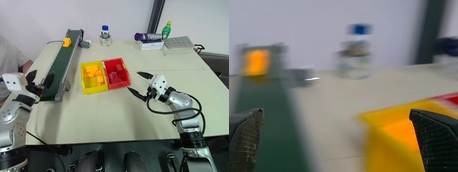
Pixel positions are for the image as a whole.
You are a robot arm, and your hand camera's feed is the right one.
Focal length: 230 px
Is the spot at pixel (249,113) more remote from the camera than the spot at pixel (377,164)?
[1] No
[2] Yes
[1]
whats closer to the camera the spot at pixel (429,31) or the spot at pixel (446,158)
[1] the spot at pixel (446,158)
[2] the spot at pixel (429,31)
[1]
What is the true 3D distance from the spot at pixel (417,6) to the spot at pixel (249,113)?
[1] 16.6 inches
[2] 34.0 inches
[2]
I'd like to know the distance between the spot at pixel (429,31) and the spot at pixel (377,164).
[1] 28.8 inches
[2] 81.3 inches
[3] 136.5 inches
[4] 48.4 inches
[1]
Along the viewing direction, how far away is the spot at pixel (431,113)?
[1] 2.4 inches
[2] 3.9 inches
[2]
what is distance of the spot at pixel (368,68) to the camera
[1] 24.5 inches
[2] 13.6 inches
[1]
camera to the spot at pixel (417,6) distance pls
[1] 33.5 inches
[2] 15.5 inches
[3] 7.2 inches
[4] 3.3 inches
[1]
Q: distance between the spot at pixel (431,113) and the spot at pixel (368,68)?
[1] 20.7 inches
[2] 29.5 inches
[1]
